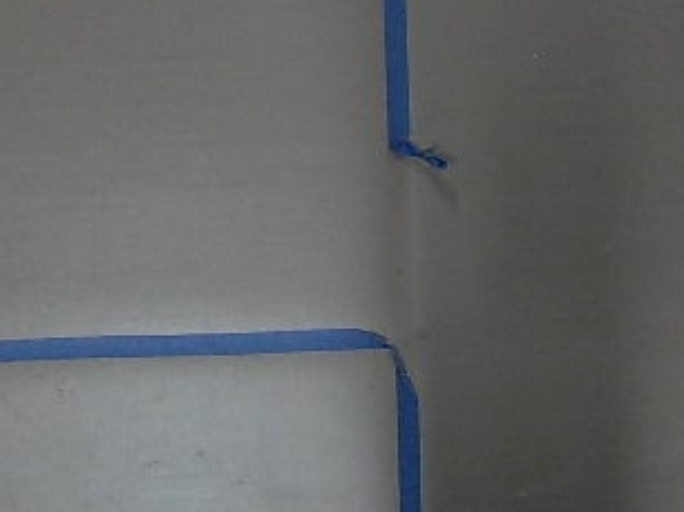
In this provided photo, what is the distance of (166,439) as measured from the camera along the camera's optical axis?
1.573ft

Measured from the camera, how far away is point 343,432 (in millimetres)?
476

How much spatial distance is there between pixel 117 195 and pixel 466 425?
0.191m

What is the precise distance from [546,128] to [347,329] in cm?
12.8

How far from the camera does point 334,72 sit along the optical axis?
471 mm

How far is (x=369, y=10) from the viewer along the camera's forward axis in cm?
46.9

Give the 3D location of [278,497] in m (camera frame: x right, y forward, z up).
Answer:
(-0.030, 0.478, -0.112)

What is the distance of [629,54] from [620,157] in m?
0.046

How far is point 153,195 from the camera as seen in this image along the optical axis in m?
0.476

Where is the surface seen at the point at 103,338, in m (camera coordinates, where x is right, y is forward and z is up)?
(-0.110, 0.479, -0.038)

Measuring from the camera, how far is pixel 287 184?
0.473m

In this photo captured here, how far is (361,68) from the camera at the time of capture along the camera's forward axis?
470 mm

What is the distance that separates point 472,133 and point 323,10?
0.286 ft

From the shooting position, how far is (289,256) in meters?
0.474

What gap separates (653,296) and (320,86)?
178mm

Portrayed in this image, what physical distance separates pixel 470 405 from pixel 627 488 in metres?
0.081

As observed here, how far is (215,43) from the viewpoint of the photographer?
0.472 meters

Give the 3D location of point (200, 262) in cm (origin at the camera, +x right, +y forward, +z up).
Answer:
(-6.5, 47.6, -0.3)
